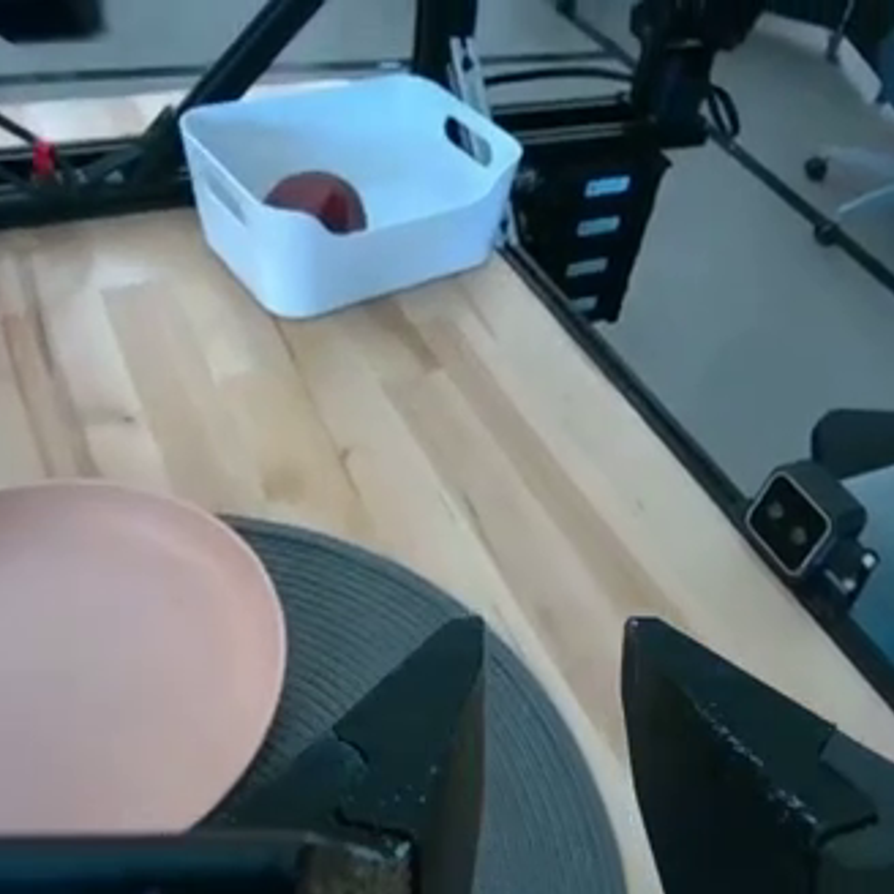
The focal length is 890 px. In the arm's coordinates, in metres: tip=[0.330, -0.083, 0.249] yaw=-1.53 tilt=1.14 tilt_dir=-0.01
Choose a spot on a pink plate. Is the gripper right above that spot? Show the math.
Pink plate: pixel (17, 682)
Spot straight below the gripper: below the picture
Error right in the picture ≈ -0.174 m
Error up in the picture ≈ 0.140 m
Picture right, in the arm's axes = (cos(yaw), sin(yaw)) = (cos(-1.53), sin(-1.53)) = (0.041, -0.999)
Picture up, in the arm's axes = (-sin(yaw), cos(yaw)) = (0.999, 0.041)
Move = error right × picture right + error up × picture up = -0.174 × (0.041, -0.999) + 0.140 × (0.999, 0.041) = (0.133, 0.180) m
Goal = tip + move = (0.330, -0.083) + (0.133, 0.180) = (0.463, 0.097) m
Distance to move = √(0.133² + 0.180²) = 0.224 m
Lined up (within 0.02 m)? 0.224 ≥ 0.02, so no
